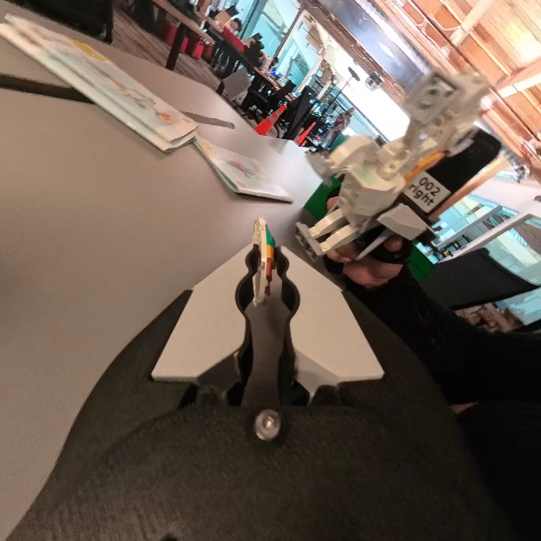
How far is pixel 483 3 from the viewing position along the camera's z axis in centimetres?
300.9

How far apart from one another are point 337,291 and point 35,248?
0.17 metres

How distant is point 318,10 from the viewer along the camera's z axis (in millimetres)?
4747

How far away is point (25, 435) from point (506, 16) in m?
5.71

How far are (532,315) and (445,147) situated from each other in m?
5.22

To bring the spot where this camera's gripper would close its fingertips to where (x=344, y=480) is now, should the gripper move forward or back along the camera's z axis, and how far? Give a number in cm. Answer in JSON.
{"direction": "back", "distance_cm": 11.0}

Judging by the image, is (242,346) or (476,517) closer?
(476,517)

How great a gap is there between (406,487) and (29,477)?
0.12 metres

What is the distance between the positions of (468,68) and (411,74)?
20.631 ft

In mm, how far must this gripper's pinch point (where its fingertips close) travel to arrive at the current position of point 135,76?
420

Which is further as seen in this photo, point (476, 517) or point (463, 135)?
point (463, 135)

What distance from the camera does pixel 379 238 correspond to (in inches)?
7.28

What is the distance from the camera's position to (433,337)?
308mm

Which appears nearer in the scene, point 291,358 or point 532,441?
point 291,358

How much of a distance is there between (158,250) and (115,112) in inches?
7.61

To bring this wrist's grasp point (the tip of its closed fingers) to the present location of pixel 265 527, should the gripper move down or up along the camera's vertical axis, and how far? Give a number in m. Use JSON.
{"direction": "down", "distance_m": 0.058}

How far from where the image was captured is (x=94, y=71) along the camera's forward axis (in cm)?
27.7

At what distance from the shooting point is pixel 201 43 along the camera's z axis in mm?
4646

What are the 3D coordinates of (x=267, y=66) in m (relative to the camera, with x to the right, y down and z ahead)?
(-0.054, -3.420, 3.807)

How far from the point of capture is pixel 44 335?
108 millimetres

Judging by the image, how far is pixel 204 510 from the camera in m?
0.04

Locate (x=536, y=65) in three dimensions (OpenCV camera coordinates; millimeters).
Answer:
(3722, -2860, 3171)

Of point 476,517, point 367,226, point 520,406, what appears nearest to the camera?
point 476,517

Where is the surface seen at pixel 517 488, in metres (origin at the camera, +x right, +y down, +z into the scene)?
(0.196, 0.173, 0.180)

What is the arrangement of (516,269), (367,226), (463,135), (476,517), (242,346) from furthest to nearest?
(516,269), (367,226), (463,135), (242,346), (476,517)

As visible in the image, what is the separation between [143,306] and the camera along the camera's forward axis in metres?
0.15

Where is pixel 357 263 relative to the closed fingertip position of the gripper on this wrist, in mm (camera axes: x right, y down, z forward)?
(105, 7, 123)
